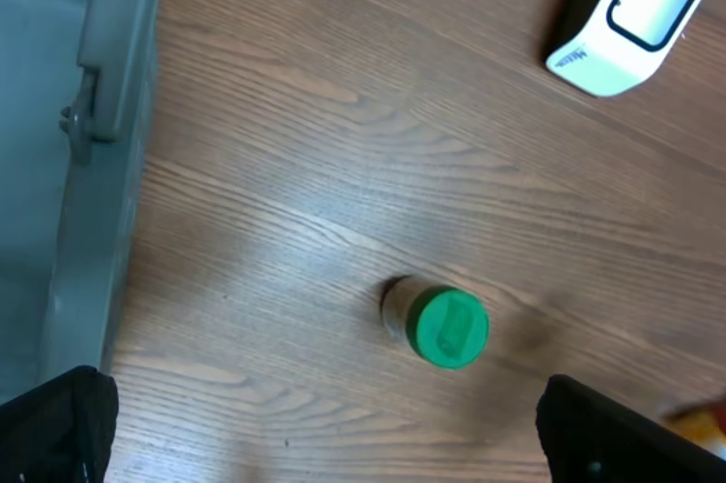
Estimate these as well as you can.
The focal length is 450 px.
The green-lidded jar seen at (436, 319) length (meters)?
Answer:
0.10m
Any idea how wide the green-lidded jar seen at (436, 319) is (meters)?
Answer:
0.06m
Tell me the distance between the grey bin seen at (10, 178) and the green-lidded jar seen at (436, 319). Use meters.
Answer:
0.36m
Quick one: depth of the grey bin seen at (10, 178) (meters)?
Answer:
0.36m
